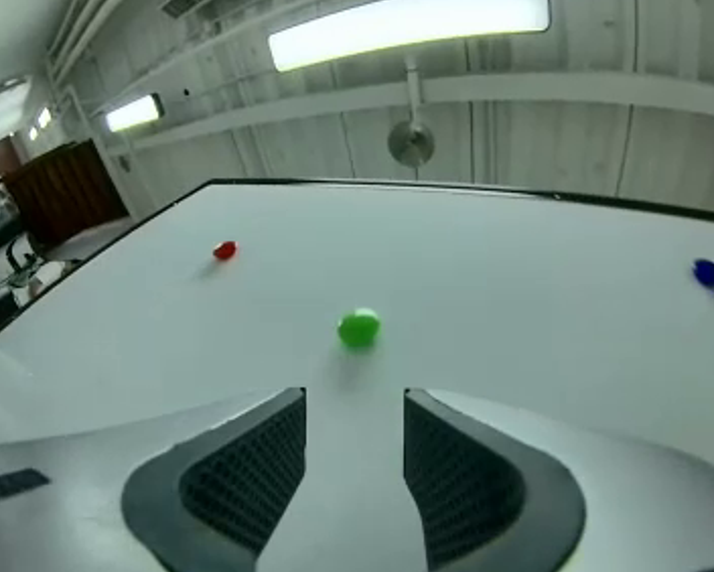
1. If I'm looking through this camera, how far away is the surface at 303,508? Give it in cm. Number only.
14.2
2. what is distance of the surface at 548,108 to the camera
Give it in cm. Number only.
106.2
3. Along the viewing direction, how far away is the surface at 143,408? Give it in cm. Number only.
21.3
